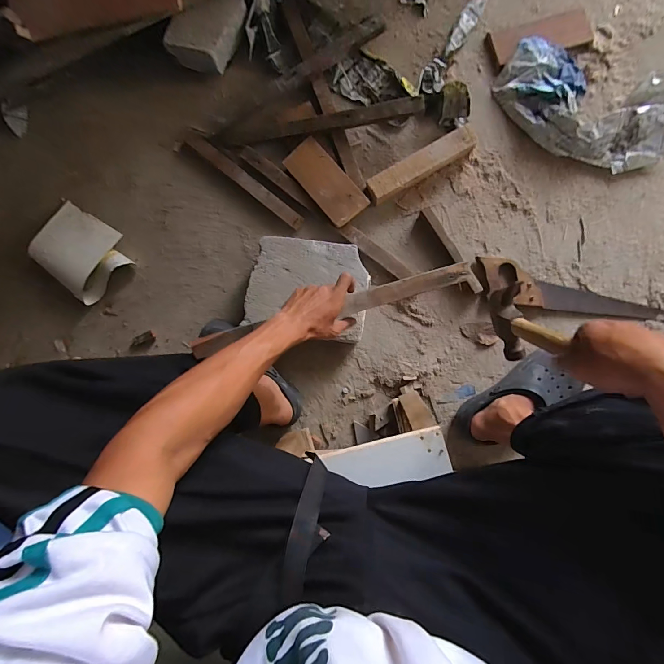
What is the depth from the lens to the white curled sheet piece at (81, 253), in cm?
79.8
